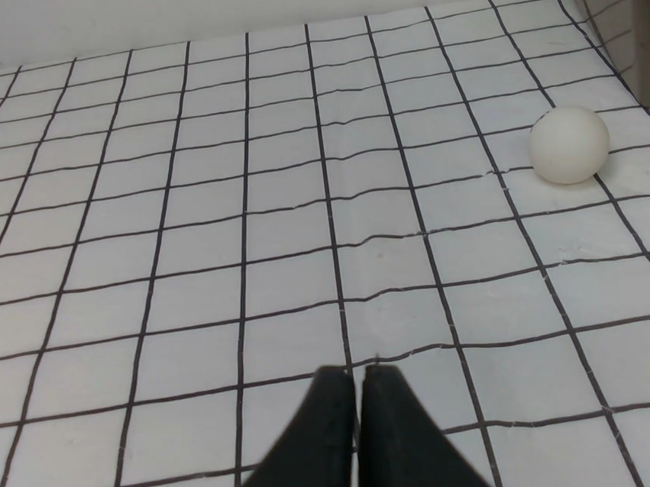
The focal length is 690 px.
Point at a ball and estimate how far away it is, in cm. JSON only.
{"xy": [568, 135], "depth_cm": 34.4}
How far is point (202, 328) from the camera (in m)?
0.322
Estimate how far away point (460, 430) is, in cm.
26.5
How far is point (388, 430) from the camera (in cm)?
9.2
